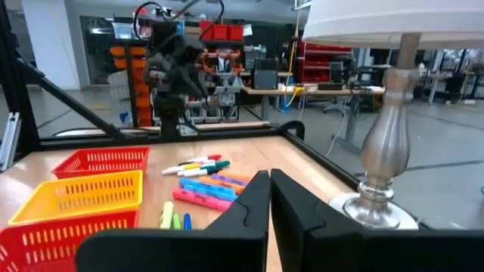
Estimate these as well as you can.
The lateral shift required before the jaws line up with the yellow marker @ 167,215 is 0.131 metres left.
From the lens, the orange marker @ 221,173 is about 0.536 metres away.
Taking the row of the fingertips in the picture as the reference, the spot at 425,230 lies below it.
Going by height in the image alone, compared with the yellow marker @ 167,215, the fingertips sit higher.
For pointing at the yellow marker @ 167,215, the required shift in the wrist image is down.
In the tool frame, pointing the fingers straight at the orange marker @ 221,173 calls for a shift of 0.061 metres left and 0.207 metres down.
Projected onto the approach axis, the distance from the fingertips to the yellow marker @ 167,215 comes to 0.219 metres.
